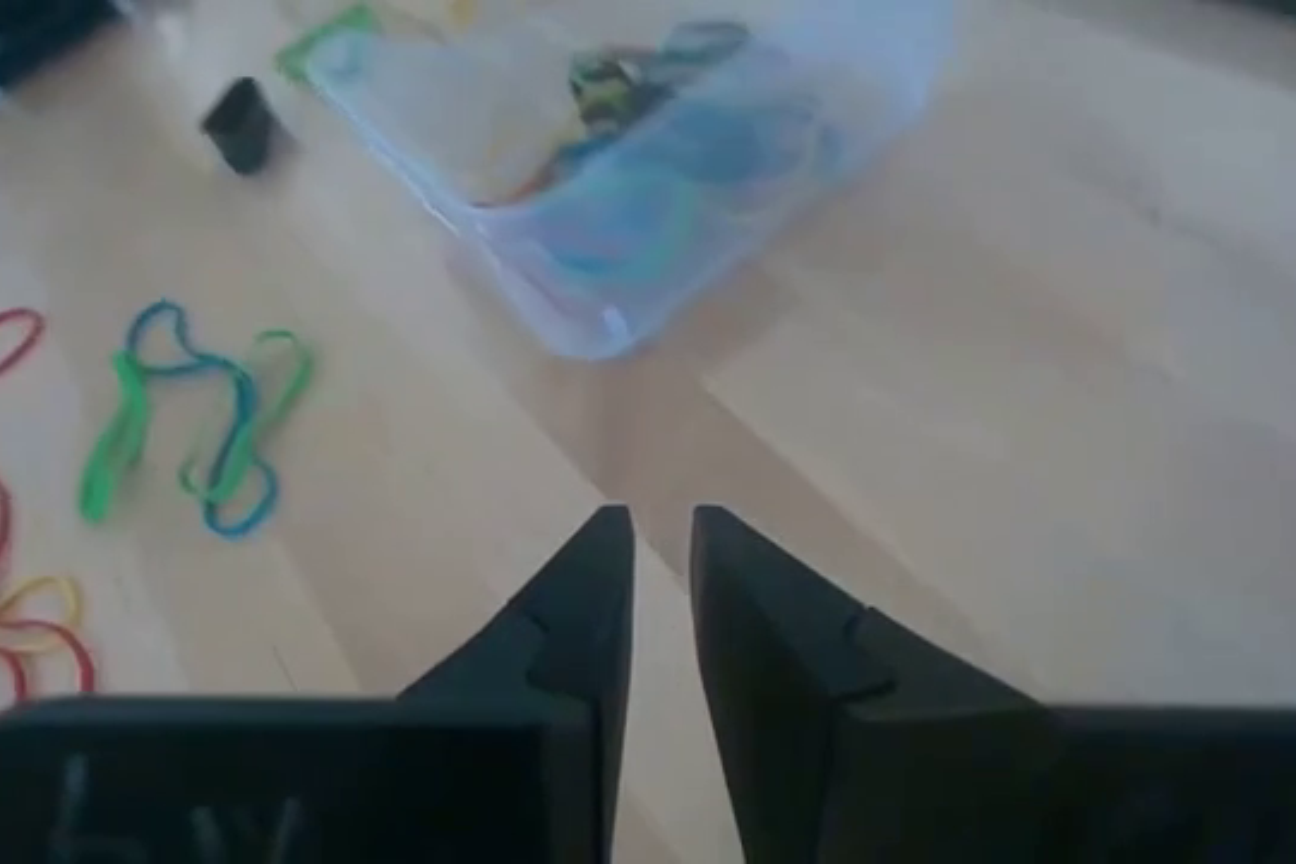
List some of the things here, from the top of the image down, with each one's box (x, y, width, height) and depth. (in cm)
clear plastic container: [307, 0, 643, 358]; 20.8 cm
small black plastic object: [202, 77, 72, 98]; 39.0 cm
blue rubber band: [125, 300, 153, 240]; 30.8 cm
green rubber band: [178, 329, 136, 175]; 29.4 cm
green rubber band: [77, 350, 74, 173]; 31.3 cm

